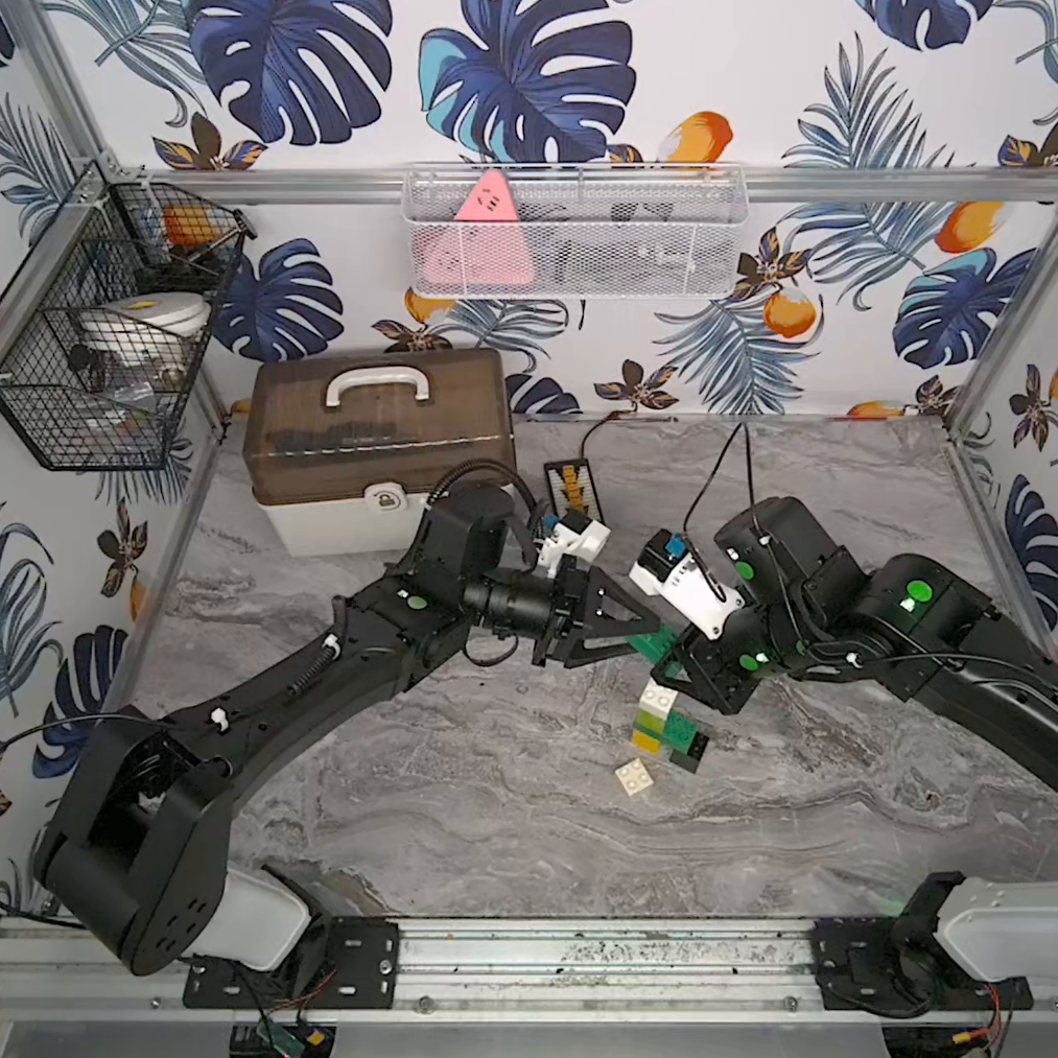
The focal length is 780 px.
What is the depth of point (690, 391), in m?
1.225
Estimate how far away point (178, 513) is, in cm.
117.1
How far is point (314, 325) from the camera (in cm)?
114.8
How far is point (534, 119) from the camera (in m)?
0.904
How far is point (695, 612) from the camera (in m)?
0.631
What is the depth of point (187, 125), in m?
0.906
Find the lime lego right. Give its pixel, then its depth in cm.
(680, 730), 85.8 cm
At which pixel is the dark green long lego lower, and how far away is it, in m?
(655, 645), 0.694 m
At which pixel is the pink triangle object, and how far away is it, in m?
(485, 237), 0.934 m
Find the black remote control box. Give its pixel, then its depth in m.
(572, 486), 1.125 m
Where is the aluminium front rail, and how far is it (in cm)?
(453, 973), 77.1 cm
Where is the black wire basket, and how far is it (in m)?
(99, 345), 0.820 m
